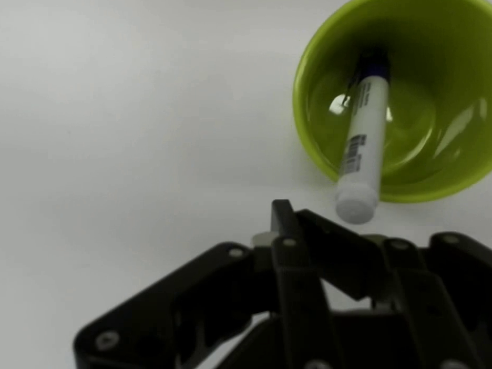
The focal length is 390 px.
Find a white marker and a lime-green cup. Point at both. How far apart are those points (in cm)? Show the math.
White marker: at (358, 185), depth ≈ 13.4 cm
Lime-green cup: at (461, 51), depth ≈ 17.3 cm
Gap across the image ≈ 8.4 cm
Depth gap = 17.3 - 13.4 = 3.9 cm
Straight-line distance = √(gap across the image² + depth gap²) = √(8.4² + 3.9²) = 9.3 cm
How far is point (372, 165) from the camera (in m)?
0.141
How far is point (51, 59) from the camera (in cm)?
28.3
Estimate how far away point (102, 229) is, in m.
0.282
